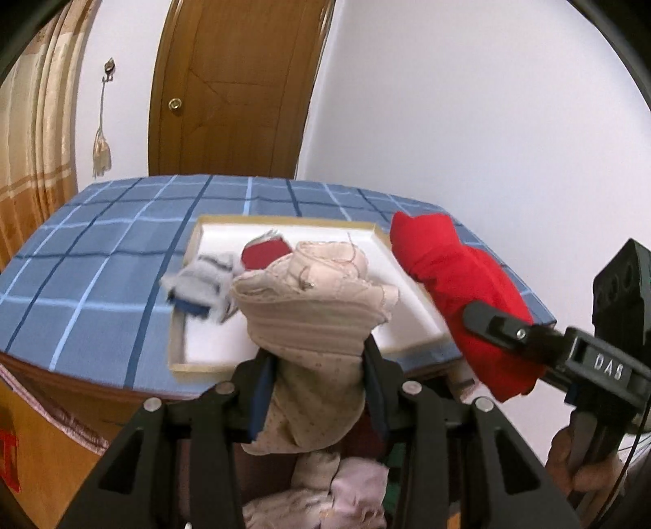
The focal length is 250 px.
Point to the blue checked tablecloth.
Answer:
(102, 261)

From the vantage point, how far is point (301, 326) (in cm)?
10.3

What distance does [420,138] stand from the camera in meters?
0.804

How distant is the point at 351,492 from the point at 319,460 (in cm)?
6.0

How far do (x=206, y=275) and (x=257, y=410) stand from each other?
0.174 m

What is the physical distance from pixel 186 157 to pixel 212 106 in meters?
0.310

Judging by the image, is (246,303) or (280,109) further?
(280,109)

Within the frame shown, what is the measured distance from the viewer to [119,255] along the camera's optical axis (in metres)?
0.279

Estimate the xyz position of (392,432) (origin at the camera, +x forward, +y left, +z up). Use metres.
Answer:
(0.063, -0.022, -0.046)

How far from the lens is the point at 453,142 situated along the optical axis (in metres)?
0.689

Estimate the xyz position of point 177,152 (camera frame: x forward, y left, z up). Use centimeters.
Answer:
(104.4, 73.8, 65.9)

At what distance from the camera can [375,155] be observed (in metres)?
1.033

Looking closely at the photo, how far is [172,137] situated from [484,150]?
1.370m

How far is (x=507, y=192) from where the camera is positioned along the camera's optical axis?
22.13 inches

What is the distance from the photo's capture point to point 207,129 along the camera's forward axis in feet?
3.475

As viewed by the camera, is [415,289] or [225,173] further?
[225,173]

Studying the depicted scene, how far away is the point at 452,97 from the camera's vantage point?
0.623 m

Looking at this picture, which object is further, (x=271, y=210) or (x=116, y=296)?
(x=271, y=210)
